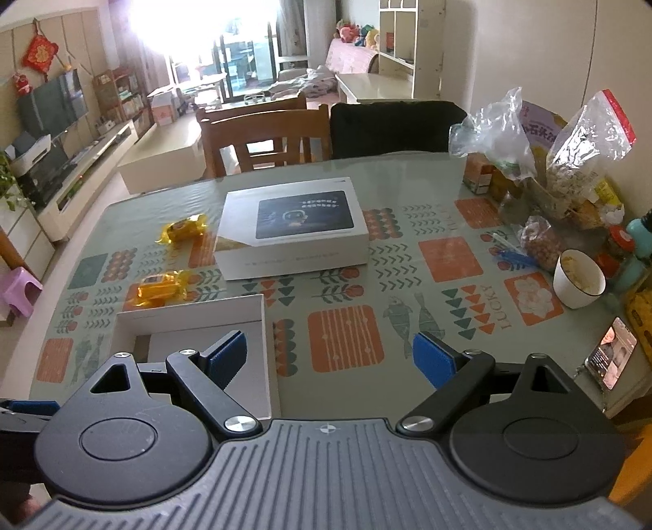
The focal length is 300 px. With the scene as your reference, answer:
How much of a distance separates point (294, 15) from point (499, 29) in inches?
138.70

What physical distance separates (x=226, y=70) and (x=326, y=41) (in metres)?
1.59

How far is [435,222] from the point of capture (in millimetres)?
594

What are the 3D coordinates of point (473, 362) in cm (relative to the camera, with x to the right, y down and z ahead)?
(4.4, 3.1, 8.3)

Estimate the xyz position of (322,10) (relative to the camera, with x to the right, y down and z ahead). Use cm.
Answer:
(-10.3, -299.8, 267.7)

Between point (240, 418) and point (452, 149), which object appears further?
point (452, 149)

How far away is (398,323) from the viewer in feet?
1.44

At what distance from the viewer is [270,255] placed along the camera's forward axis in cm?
47.7

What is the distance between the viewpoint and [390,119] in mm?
826

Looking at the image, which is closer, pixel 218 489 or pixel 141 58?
pixel 218 489

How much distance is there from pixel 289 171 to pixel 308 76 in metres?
2.48

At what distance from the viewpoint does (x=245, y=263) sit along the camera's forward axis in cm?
48.4

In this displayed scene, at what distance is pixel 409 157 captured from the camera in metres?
0.79

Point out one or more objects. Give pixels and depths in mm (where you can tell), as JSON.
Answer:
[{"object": "white box", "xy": [267, 321], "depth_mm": 398}, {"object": "snacks", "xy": [161, 288], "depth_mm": 461}, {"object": "phone", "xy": [611, 354]}, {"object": "white bowl", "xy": [578, 278]}]

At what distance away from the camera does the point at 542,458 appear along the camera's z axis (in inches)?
1.48

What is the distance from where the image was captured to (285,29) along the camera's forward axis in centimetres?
311.0

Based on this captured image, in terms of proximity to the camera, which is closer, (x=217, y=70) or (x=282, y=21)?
(x=282, y=21)

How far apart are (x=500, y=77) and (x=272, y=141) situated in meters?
0.87
